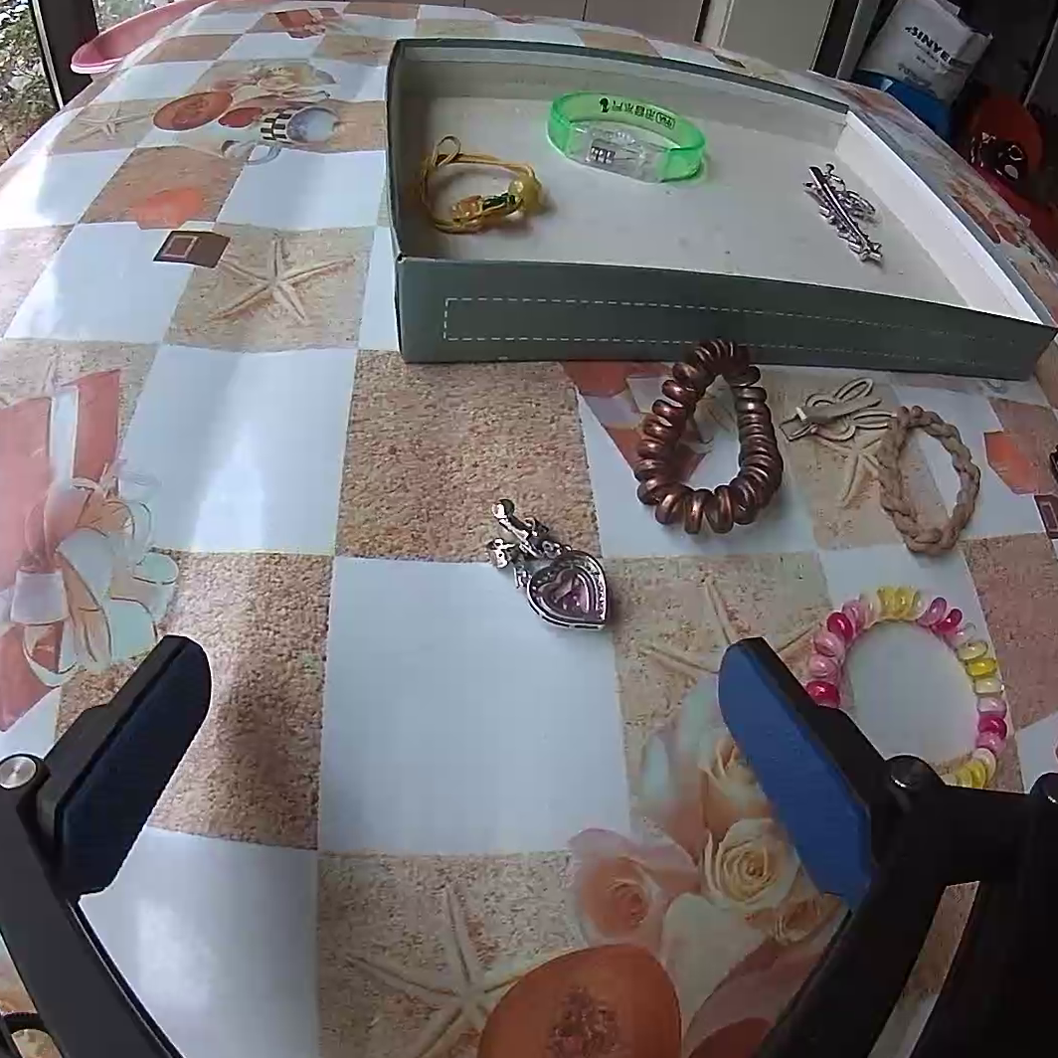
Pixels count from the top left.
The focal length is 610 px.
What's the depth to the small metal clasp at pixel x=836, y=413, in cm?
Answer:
approximately 17.5 cm
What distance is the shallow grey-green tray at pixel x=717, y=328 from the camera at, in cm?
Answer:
approximately 17.0 cm
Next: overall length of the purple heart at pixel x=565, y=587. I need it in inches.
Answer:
approximately 1.3 in
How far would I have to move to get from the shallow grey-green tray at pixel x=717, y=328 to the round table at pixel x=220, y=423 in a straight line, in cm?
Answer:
approximately 14.6 cm
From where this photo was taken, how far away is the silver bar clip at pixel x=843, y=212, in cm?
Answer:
approximately 23.9 cm
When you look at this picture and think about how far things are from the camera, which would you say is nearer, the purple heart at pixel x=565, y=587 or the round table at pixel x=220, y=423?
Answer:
the purple heart
